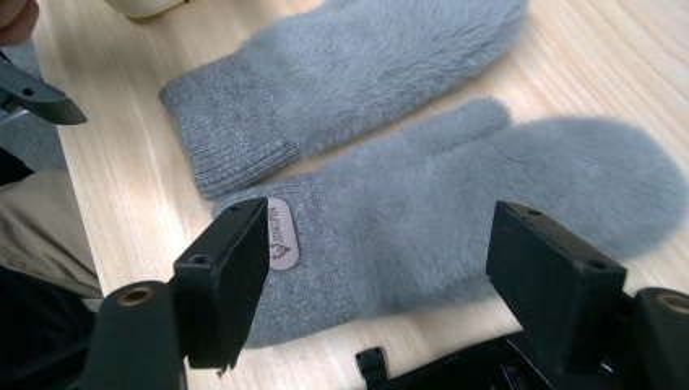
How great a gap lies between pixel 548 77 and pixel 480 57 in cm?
4.9

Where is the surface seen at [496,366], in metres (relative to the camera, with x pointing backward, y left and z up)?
(-0.167, -0.072, -0.081)

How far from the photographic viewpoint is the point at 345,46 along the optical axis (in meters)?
0.212

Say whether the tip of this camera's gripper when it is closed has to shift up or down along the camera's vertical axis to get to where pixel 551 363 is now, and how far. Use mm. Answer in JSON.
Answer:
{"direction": "down", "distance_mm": 28}

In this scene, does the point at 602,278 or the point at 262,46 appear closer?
the point at 602,278

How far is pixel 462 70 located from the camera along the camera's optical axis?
20.5cm

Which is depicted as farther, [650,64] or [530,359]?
[650,64]

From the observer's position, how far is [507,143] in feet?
0.585

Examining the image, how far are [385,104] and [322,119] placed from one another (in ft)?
0.121

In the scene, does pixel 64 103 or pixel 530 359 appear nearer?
pixel 64 103

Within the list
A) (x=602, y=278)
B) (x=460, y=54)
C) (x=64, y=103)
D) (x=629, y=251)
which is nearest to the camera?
(x=602, y=278)

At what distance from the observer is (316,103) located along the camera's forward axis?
0.654 ft

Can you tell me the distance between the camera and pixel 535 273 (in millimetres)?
78

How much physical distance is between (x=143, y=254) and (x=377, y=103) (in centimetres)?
16.7

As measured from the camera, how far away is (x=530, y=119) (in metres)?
0.209

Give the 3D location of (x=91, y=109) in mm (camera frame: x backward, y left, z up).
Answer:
(-253, 182, 62)

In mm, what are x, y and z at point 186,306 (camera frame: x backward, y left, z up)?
(-65, 29, -21)

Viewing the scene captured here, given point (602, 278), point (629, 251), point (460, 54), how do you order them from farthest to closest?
point (460, 54), point (629, 251), point (602, 278)

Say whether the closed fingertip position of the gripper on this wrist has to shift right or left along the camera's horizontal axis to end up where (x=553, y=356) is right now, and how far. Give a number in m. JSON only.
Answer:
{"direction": "right", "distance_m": 0.034}

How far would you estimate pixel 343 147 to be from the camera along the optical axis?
20.8 cm

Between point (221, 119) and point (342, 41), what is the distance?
86mm

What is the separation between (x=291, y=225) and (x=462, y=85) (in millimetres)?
138

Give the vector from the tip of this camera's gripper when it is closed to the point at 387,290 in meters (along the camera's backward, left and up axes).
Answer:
(-0.051, -0.011, -0.037)

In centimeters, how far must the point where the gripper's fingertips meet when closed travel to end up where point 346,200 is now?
6.9

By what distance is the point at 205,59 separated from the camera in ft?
0.832

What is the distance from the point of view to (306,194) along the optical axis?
0.604 feet

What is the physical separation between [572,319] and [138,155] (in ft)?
0.831
